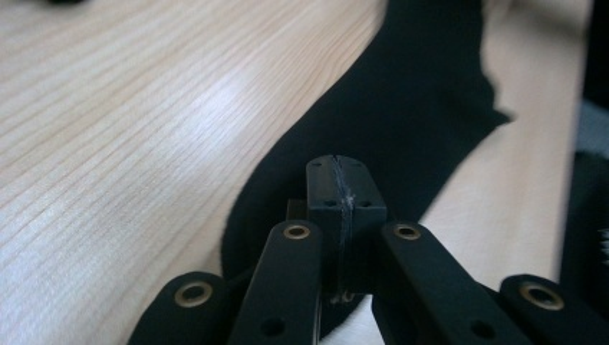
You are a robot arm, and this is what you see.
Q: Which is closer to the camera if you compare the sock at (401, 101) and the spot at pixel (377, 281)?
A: The spot at pixel (377, 281)
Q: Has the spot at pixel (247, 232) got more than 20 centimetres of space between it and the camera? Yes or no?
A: No
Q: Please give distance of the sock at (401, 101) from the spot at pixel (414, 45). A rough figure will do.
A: 5 centimetres
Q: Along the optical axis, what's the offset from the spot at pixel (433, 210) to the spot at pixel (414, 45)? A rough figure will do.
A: 5 centimetres
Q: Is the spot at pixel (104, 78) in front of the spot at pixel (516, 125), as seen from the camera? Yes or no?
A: Yes
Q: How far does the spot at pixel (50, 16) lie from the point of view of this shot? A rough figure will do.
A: 14 centimetres
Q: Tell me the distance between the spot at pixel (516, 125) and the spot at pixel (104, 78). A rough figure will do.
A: 22 centimetres
